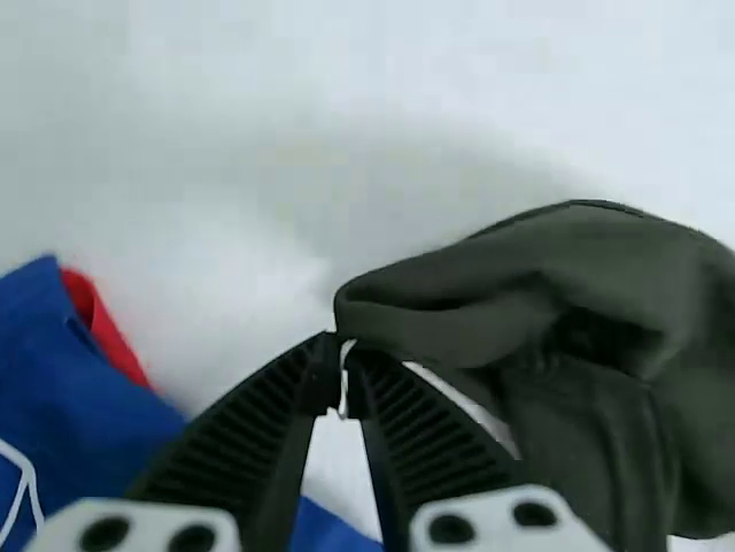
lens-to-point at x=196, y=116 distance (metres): 0.21
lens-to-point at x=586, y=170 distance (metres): 0.20
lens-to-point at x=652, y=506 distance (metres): 0.19
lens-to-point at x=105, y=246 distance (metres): 0.22
